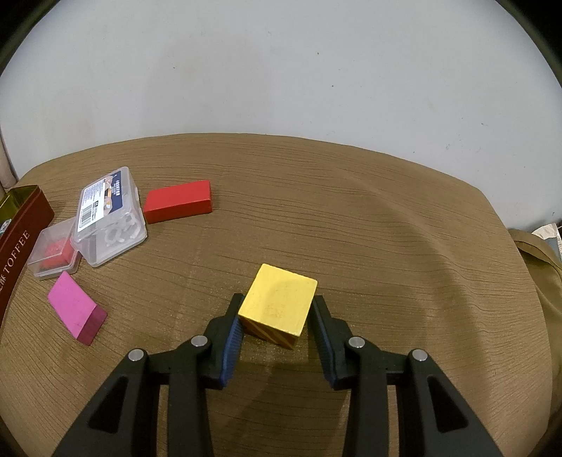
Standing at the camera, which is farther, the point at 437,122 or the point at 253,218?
the point at 437,122

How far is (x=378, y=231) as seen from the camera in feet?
0.55

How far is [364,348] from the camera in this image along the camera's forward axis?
70 mm

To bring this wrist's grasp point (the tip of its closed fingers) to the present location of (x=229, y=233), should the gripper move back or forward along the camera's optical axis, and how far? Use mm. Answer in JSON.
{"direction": "forward", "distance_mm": 28}

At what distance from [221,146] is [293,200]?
136 mm

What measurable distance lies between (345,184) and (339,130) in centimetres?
12.1

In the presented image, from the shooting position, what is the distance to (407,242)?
6.34 inches

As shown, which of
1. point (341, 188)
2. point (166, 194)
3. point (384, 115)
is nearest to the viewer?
point (166, 194)

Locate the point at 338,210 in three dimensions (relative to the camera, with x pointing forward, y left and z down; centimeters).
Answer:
(18.1, -5.2, -2.5)

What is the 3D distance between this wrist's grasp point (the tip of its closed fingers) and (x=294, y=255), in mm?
33

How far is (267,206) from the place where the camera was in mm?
178

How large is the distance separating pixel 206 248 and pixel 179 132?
0.821ft

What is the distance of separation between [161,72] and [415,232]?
0.39 meters

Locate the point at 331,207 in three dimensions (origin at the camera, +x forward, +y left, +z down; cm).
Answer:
(18.2, -4.7, -2.8)

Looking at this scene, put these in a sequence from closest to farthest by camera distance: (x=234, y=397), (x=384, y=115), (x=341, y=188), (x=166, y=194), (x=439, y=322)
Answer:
(x=234, y=397)
(x=439, y=322)
(x=166, y=194)
(x=341, y=188)
(x=384, y=115)

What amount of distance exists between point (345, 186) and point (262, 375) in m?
0.18

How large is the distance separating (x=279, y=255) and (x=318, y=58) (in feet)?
0.83

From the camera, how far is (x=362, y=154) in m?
0.26

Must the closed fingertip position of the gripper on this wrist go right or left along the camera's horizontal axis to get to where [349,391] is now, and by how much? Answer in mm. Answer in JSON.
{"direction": "right", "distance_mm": 38}

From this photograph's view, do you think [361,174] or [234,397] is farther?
[361,174]

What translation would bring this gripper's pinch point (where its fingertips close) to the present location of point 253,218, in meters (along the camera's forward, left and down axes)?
(0.039, 0.020, -0.053)

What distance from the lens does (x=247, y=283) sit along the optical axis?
0.433 ft

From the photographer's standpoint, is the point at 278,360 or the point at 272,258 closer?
the point at 278,360

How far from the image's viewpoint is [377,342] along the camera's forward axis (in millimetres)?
109

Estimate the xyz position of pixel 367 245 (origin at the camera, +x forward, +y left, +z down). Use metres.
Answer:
(0.157, -0.070, 0.005)

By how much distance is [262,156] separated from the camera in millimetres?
234

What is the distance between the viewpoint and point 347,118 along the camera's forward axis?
25.8cm
